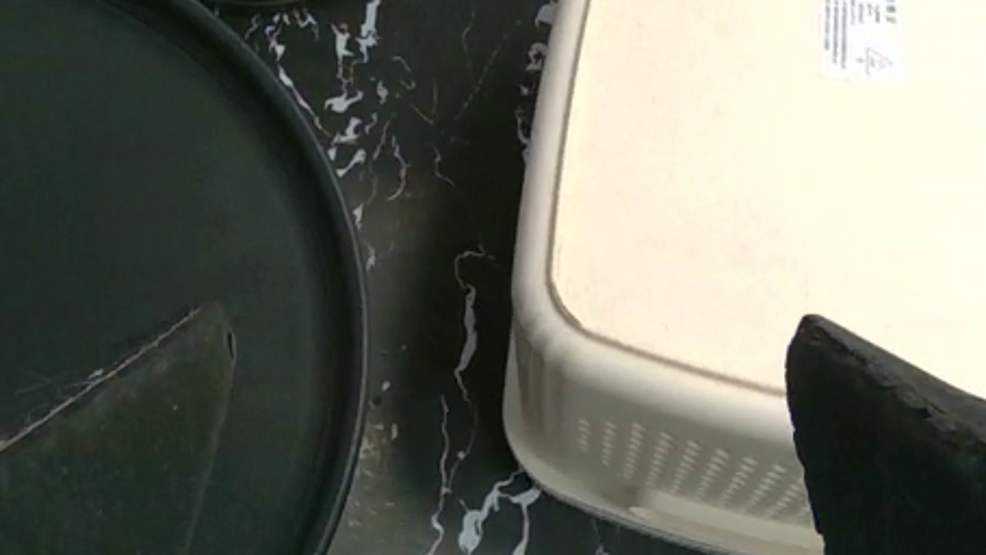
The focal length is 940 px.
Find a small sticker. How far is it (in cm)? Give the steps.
Location: (861, 33)
Edge pixels: (822, 33), (900, 33)
Span in the image = 900 - 822 = 78 px
Real span ~ 2.9 cm
Depth = focal length * real span / span in the image = 940 * 2.9 / 78 = 34.9 cm
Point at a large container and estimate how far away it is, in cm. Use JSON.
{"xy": [867, 135], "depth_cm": 33.1}
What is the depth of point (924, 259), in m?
0.309
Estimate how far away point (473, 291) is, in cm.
52.3
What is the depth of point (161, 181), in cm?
24.3
